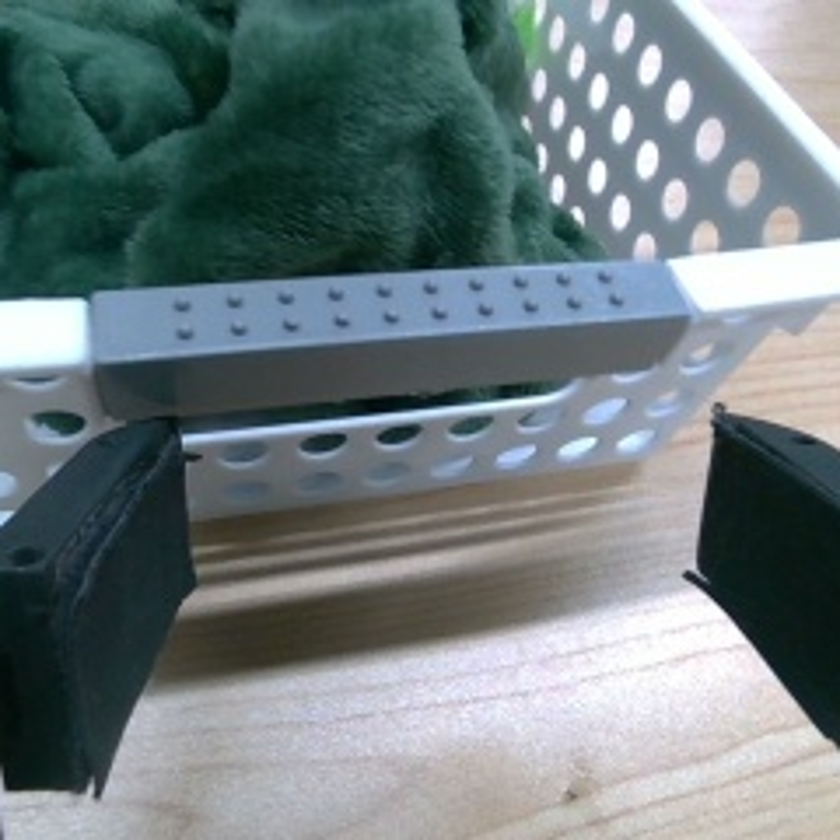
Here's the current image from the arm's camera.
the grey handle real width (inches):
0.6
longest extent of the grey handle (inches):
3.2
the grey handle depth estimate (inches):
3.9
point-to-point distance the green cloth at (239, 141)–the grey handle at (390, 330) (inches):
1.5
